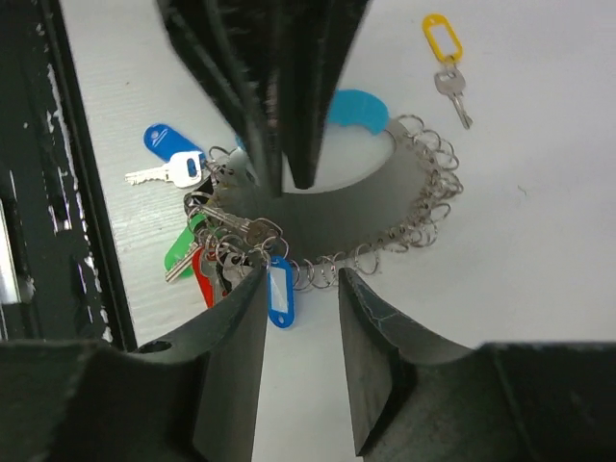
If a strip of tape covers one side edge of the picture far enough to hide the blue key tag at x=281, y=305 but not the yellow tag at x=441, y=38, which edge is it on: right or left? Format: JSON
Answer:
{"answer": "left"}
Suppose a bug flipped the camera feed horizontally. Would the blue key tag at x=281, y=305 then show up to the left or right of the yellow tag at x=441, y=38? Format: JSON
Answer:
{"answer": "right"}
